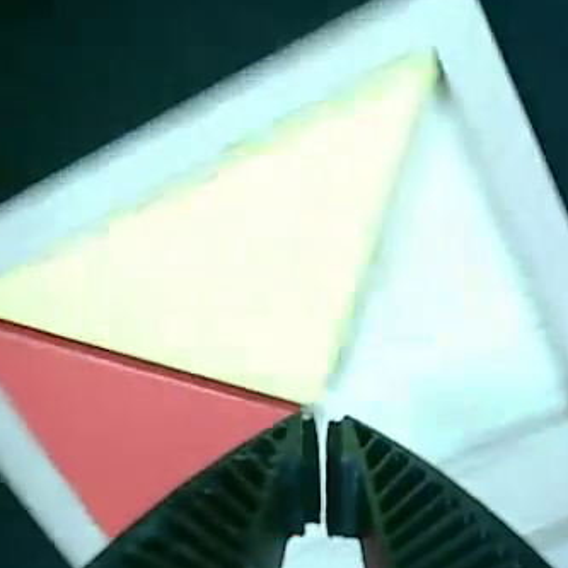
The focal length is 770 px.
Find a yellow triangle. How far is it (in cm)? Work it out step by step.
Pixel: (224, 282)
Edges: (198, 183), (315, 399)
Size in pixels = sqrt((315 - 198)^2 + (399 - 183)^2) = 246 px
Actual size ≈ 4.8 cm
Distance from the camera = focal length * actual size / size in pixels = 770 * 4.8 / 246 = 15.0 cm
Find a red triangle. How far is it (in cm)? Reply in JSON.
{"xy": [127, 427], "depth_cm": 15.0}
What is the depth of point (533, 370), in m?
0.155
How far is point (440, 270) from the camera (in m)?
0.148
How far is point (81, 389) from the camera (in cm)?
14.7
